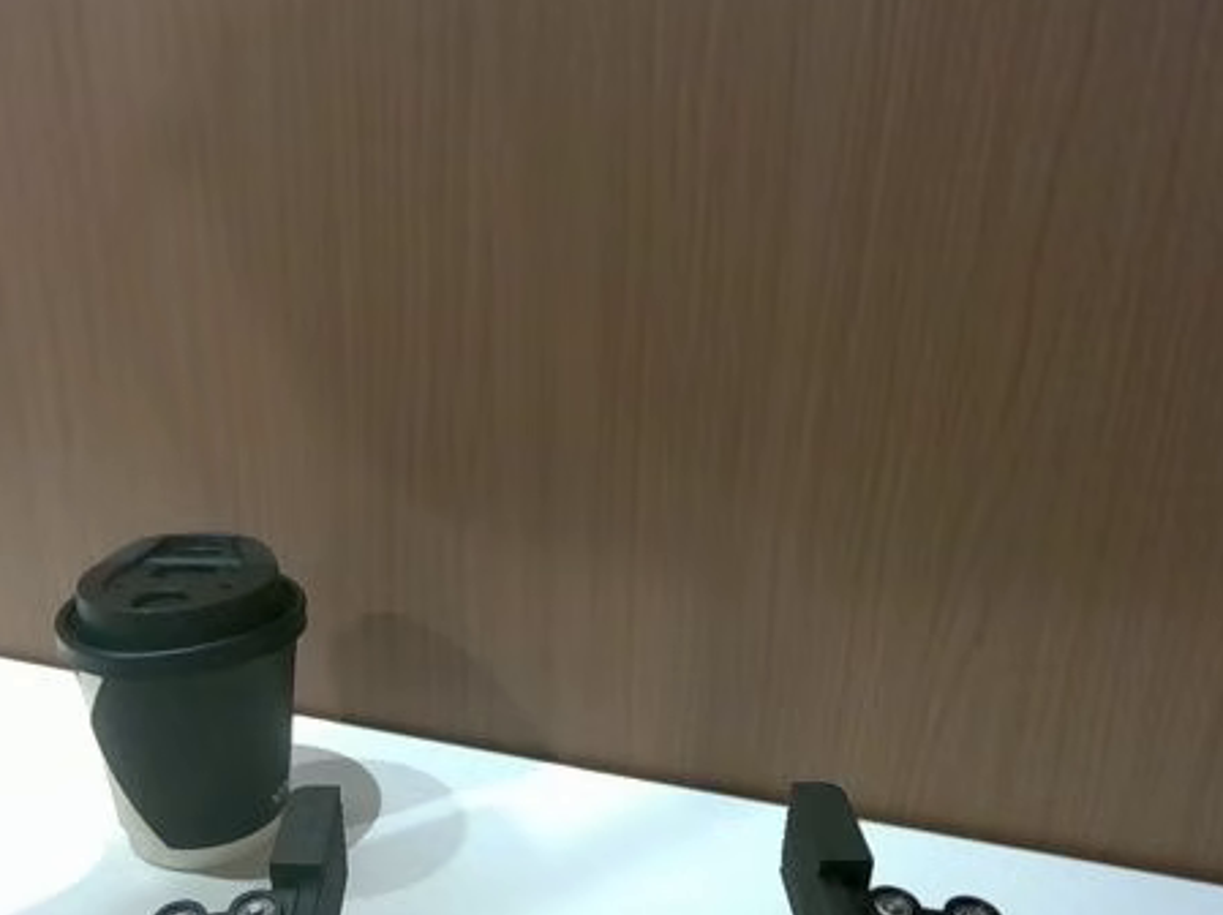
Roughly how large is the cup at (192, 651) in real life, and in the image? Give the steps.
Actual size ~ 12.2 cm
Endpoints: (155, 538), (257, 845)
Apparent size = sqrt((257 - 155)**2 + (845 - 538)**2) = 324 px
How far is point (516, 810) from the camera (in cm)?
43.9
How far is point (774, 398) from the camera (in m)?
0.39
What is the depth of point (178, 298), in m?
0.46
